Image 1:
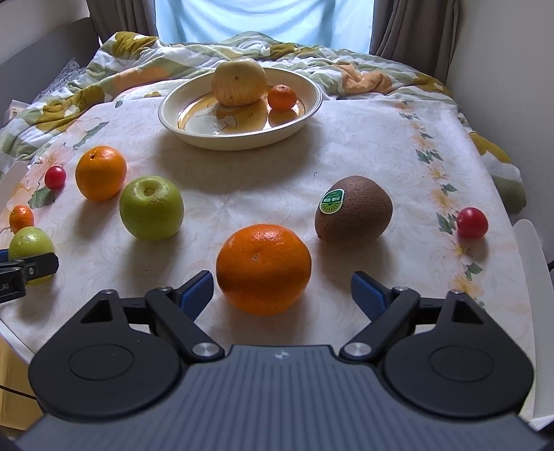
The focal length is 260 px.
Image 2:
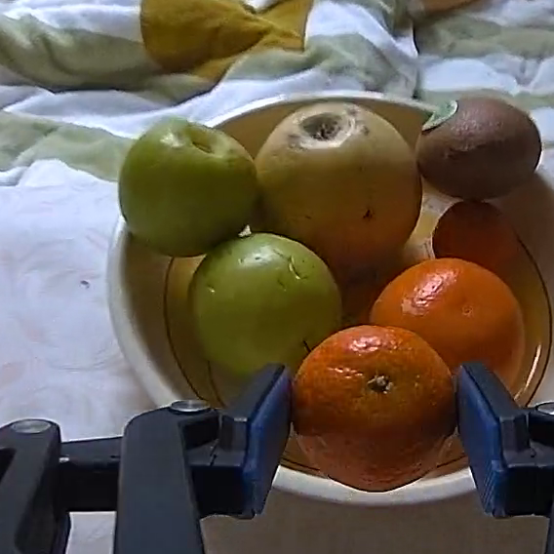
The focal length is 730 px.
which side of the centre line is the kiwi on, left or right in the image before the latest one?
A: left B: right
B
